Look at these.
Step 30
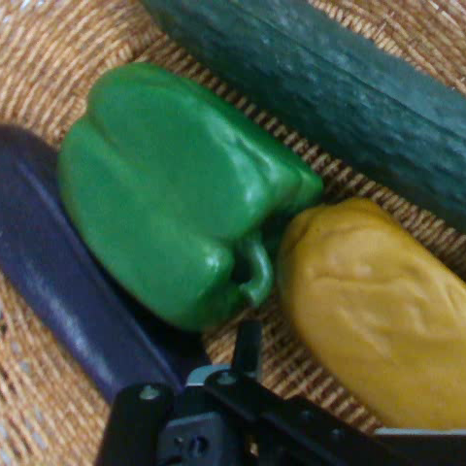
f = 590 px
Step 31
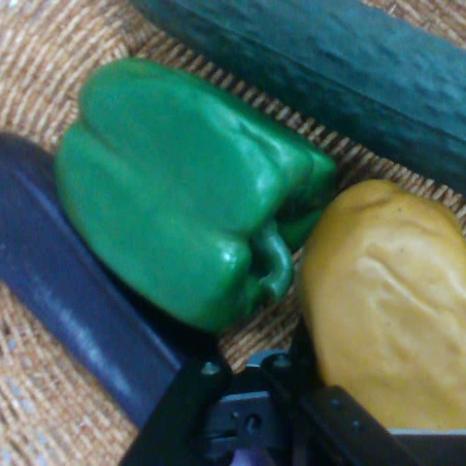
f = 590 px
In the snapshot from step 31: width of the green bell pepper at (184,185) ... 8 cm
